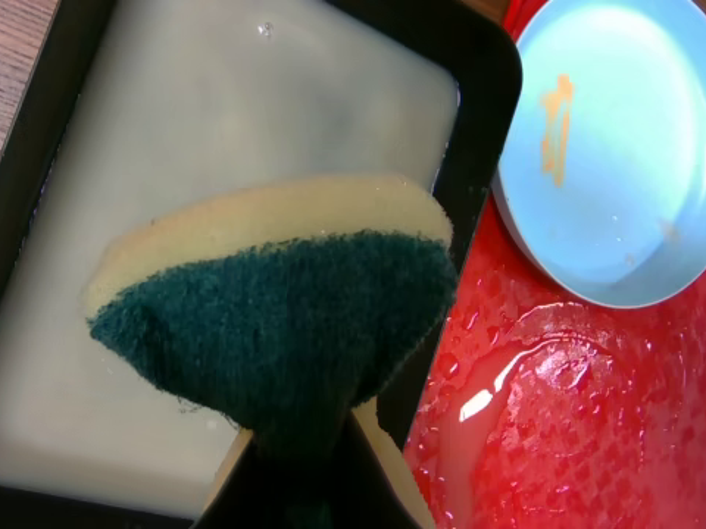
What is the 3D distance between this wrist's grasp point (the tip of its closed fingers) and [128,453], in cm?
15.3

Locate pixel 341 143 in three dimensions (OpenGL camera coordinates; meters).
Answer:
(-0.006, 0.060, -0.238)

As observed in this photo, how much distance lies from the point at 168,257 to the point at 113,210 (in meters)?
0.151

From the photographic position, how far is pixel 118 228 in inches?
7.90

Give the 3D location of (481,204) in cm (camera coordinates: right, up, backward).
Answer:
(5.8, 2.7, -22.4)

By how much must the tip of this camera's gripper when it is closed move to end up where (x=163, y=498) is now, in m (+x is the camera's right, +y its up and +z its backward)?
(-0.078, -0.075, -0.118)

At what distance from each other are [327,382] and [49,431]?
0.594 ft

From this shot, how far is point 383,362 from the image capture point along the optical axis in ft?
0.263

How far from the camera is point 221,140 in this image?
0.708 feet

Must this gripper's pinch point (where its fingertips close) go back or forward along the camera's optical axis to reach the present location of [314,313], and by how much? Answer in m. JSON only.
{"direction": "back", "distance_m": 0.022}

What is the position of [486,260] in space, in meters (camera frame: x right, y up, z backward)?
(0.073, 0.002, -0.272)

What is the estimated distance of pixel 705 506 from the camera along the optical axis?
34.8 centimetres

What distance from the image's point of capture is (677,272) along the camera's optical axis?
0.311m

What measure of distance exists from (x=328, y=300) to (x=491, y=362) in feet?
0.737

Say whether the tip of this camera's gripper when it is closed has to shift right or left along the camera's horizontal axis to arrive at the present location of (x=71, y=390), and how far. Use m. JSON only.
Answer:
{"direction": "left", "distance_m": 0.113}

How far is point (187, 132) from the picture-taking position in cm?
21.0

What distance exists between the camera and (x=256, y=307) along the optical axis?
2.81 inches

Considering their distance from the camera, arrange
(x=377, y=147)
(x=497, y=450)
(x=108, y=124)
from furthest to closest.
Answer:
(x=497, y=450), (x=377, y=147), (x=108, y=124)

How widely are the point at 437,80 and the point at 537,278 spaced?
12.6 centimetres

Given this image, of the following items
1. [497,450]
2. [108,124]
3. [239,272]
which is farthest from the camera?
[497,450]

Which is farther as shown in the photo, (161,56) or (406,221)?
(161,56)

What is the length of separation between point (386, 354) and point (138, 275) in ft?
0.136

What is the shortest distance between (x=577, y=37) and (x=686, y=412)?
9.96 inches

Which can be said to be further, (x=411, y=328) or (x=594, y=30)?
(x=594, y=30)

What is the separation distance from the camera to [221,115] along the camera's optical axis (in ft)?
0.707

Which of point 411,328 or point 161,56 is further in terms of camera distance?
point 161,56

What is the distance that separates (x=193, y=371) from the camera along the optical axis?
7.3 centimetres
